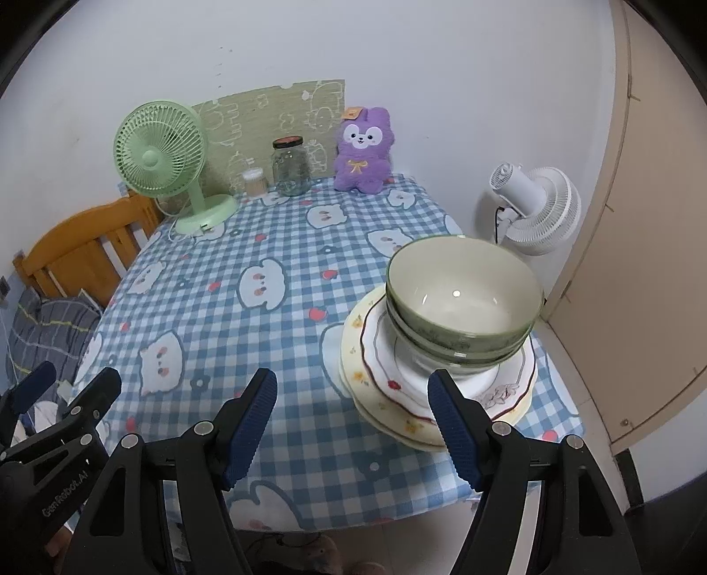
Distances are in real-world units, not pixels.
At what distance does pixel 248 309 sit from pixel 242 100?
0.533 metres

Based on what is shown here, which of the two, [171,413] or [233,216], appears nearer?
[171,413]

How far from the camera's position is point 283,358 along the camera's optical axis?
304 mm

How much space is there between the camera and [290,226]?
0.512 m

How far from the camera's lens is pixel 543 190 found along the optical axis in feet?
1.902

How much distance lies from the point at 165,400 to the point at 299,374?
175 millimetres

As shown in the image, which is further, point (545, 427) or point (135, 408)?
point (135, 408)

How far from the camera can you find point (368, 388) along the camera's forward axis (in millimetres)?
229

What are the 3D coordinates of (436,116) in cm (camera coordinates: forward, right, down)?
(59.1, 23.1, -50.9)

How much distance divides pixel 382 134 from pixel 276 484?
2.174 feet

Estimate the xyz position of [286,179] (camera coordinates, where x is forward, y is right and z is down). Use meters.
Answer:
(0.580, -0.153, -0.291)

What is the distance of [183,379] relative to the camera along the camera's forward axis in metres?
0.281

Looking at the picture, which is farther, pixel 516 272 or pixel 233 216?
pixel 233 216

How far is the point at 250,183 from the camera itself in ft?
1.918

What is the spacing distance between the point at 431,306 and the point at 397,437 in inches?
4.53

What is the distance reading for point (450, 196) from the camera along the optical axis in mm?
779

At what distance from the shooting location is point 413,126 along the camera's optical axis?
0.608 m

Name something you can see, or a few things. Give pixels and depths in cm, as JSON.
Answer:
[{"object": "table", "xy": [248, 283], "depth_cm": 39.6}]
